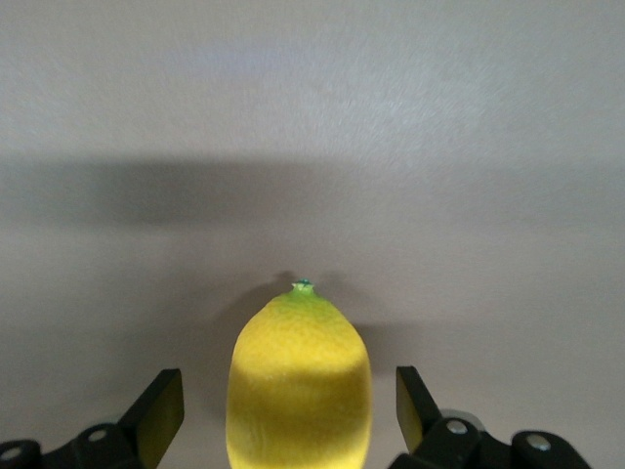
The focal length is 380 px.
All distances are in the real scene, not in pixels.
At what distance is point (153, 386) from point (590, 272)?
0.657ft

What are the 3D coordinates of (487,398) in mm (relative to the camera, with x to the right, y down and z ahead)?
(90, 84, 195)

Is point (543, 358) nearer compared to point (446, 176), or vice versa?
point (446, 176)

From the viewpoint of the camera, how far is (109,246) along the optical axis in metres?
0.166

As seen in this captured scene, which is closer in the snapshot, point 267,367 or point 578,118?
point 267,367

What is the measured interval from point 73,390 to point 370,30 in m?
0.212

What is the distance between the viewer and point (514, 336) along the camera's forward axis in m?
0.187

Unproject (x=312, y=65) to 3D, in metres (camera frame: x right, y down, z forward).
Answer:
(-0.001, -0.070, 0.154)

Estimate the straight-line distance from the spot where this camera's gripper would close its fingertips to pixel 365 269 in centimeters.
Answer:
5.7

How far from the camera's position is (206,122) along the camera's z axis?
15.7 centimetres

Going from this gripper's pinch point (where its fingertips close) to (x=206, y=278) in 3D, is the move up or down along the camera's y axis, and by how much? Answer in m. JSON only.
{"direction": "up", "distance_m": 0.040}

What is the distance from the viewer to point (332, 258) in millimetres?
173

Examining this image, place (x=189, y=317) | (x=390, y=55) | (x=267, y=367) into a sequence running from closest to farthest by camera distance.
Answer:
1. (x=267, y=367)
2. (x=390, y=55)
3. (x=189, y=317)

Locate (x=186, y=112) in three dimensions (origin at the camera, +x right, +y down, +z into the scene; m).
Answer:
(-0.053, -0.051, 0.155)

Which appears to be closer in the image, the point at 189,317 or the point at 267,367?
the point at 267,367

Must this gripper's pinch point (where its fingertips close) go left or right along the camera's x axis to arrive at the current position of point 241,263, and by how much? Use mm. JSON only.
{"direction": "left", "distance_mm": 22}

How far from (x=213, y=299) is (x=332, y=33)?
125 mm

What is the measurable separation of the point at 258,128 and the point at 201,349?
106 millimetres

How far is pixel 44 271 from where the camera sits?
0.166 m

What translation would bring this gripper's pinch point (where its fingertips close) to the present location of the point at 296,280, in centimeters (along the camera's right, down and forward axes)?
(0.2, -3.9, 1.0)

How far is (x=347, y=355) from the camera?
13.7 centimetres

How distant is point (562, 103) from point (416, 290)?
0.104 meters

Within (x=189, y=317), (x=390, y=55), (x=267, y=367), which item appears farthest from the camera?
(x=189, y=317)

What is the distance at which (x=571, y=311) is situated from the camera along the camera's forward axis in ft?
0.610

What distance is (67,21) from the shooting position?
0.477ft

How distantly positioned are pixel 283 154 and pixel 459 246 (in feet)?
0.298

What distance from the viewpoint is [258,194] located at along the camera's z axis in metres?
0.165
